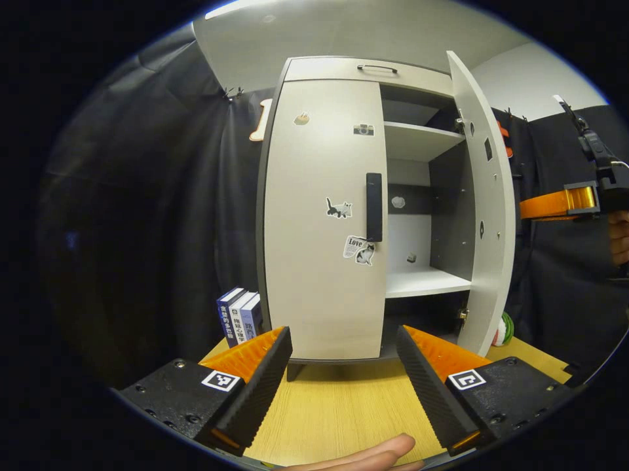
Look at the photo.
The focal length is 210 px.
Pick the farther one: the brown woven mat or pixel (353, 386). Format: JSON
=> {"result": null}
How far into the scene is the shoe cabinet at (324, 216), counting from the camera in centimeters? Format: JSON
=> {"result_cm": 39.5}
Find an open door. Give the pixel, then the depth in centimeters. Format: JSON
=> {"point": [485, 209], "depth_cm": 34.1}
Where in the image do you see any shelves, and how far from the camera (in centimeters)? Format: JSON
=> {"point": [426, 281], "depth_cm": 46.4}
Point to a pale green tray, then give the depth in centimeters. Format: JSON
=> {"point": null, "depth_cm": null}
